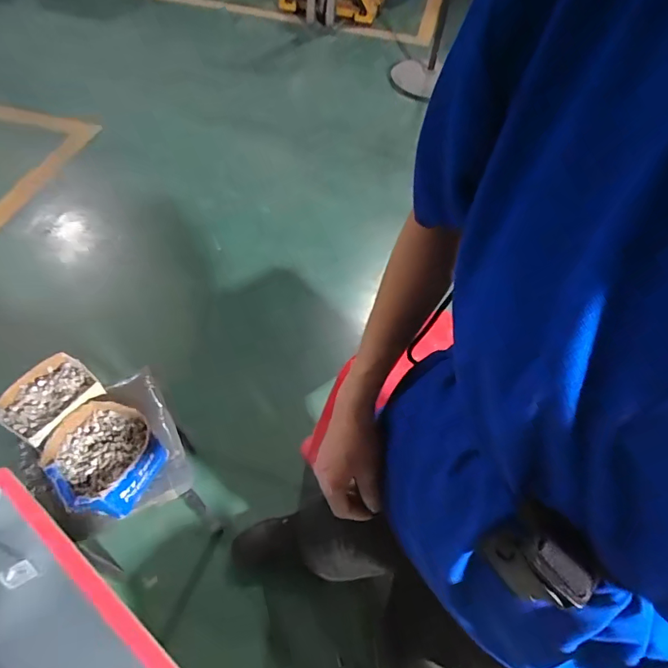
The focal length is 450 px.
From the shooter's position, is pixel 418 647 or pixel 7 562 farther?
pixel 418 647

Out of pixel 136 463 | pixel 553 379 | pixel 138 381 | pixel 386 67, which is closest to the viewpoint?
pixel 553 379

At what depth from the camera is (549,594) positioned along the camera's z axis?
0.245 m

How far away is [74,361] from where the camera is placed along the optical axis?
2.609 ft

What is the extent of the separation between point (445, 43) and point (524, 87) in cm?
274.4

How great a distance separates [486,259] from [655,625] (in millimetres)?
232

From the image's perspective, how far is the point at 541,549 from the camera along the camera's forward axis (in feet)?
0.782

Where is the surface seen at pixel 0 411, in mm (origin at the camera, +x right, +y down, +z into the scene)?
(-542, 126, 734)

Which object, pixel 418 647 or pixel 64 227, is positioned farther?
pixel 64 227

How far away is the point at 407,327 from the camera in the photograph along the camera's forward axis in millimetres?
446

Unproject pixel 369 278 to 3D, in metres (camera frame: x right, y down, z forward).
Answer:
(0.177, -0.275, 2.230)

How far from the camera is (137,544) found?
1.076 meters

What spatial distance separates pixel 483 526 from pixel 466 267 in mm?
179

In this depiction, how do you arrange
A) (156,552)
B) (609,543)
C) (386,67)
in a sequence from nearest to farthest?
(609,543), (156,552), (386,67)

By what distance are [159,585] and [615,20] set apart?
51.17 inches

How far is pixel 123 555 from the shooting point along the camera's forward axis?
1.059 metres

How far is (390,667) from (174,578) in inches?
21.84

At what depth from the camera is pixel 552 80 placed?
0.187m

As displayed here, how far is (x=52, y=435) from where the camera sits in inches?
28.49

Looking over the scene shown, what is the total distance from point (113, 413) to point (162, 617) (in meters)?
0.641

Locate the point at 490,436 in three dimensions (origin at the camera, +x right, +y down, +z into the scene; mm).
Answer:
(90, 59, 260)

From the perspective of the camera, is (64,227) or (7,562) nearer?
(7,562)

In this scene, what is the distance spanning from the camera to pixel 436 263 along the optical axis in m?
0.417
